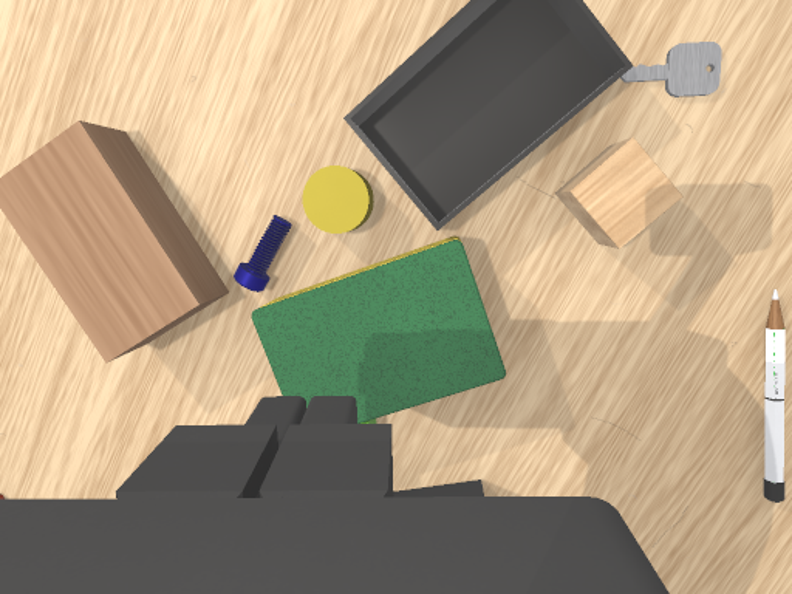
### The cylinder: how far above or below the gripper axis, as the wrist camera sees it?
Around 60 mm up, I think.

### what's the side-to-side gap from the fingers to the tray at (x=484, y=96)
69 mm right, approximately.

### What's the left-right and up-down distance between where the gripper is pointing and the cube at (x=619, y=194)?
Go 128 mm right and 64 mm up.

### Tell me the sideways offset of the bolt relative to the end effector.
About 51 mm left, I think.

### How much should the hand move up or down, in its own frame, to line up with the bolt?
29 mm up.

